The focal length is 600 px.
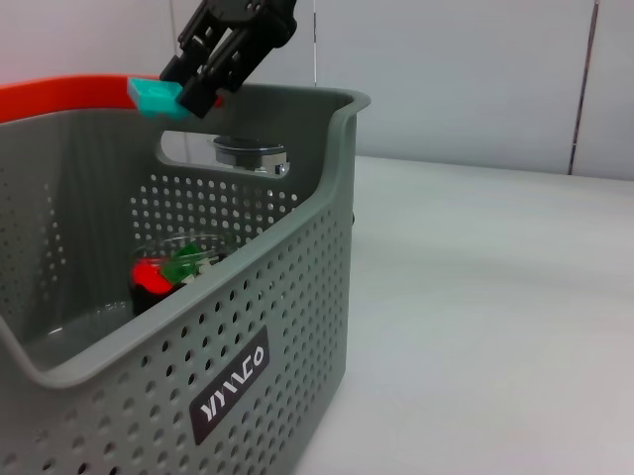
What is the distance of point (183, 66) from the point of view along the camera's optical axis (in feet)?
1.36

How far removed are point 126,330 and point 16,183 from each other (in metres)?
0.28

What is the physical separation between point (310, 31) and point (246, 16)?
56.2cm

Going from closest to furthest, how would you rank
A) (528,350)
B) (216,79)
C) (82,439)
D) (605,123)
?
(82,439)
(216,79)
(528,350)
(605,123)

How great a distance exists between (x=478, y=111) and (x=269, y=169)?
1.295 feet

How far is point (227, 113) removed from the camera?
41.5 cm

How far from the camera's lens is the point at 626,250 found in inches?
23.09

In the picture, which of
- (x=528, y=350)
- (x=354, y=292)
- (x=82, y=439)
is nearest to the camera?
(x=82, y=439)

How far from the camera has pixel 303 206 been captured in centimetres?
28.8

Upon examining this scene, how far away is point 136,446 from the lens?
8.02 inches

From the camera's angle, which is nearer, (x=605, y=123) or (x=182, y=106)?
(x=182, y=106)

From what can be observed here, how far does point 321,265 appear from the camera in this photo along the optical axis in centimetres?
32.8

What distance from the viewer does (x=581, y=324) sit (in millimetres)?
471

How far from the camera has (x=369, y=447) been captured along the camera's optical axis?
35.5cm

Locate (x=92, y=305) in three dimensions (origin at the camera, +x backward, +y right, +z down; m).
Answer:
(-0.488, -0.175, 0.051)

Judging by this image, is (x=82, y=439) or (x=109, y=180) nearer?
(x=82, y=439)

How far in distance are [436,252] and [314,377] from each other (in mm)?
288

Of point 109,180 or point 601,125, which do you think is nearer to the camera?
point 109,180

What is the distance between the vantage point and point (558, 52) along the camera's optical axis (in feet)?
2.52

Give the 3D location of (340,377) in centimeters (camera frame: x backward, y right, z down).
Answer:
(-39.7, 2.0, 9.0)

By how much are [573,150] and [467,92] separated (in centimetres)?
15.9

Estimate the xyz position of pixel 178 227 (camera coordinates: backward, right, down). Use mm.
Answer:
(-465, -101, -11)

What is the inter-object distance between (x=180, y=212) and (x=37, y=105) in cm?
12.2
